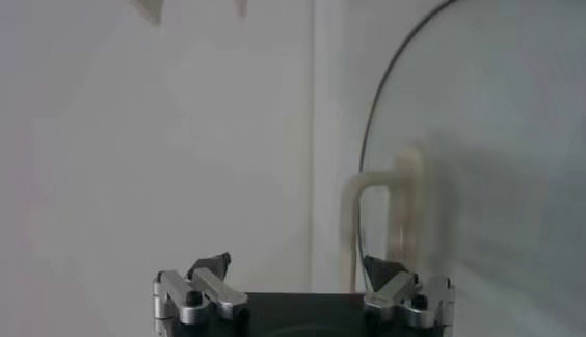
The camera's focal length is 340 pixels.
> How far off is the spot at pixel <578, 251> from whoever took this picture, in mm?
134 mm.
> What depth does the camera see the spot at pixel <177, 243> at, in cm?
55.9 cm.
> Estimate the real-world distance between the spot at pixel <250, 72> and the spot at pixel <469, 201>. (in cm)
40.7 cm.
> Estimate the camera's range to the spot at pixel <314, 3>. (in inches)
19.8 in.
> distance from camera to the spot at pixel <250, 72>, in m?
0.526 m.
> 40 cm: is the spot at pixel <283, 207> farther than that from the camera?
Yes.
